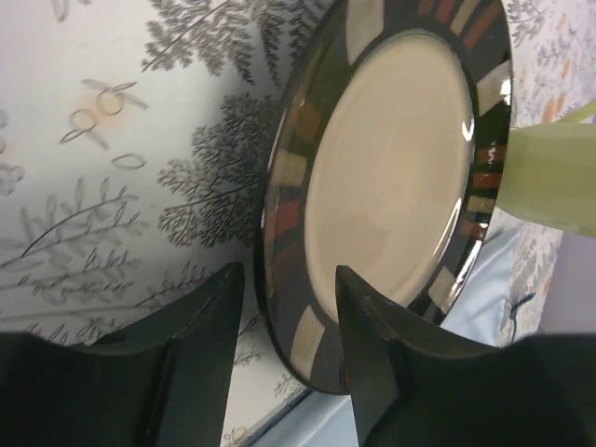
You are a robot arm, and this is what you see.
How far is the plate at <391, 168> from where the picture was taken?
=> Approximately 190 mm.
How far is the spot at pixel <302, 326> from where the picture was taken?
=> Approximately 157 mm.
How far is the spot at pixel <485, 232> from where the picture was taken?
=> Approximately 270 mm.
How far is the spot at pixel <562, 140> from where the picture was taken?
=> Approximately 254 mm.
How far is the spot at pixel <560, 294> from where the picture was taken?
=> Approximately 717 mm.
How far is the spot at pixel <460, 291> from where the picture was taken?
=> Approximately 268 mm.
